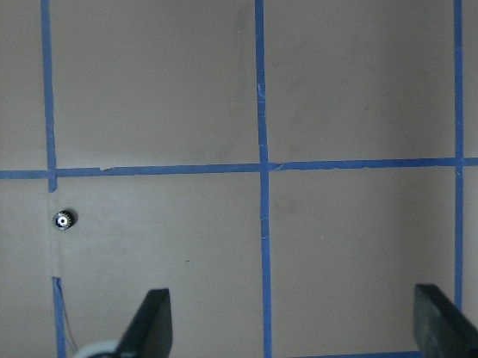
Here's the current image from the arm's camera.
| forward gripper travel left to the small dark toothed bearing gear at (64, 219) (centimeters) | 30 |
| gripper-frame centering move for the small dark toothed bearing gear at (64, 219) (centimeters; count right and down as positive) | -24, 5 |
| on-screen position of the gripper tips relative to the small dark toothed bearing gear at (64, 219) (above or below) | below |
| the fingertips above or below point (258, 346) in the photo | above |
